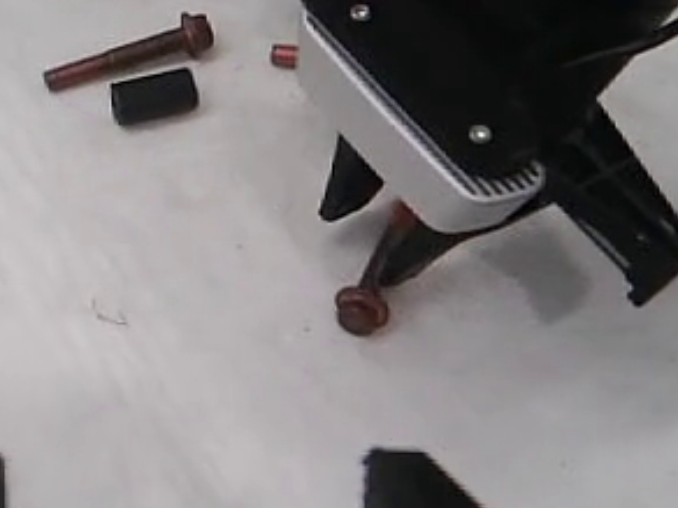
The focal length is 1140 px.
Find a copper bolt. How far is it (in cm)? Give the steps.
Pixel: (193, 35)
Edge pixels: (55, 92), (209, 28)
Apparent size = √((209 - 55)² + (92 - 28)²) = 167 px
Real size ≈ 7.0 cm
Distance from the camera = focal length · real size / apparent size = 1140 · 7.0 / 167 = 47.8 cm
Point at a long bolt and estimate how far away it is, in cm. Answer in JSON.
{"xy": [363, 309], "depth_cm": 39.9}
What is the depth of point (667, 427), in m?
0.390
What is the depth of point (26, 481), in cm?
37.5
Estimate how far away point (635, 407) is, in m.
0.394
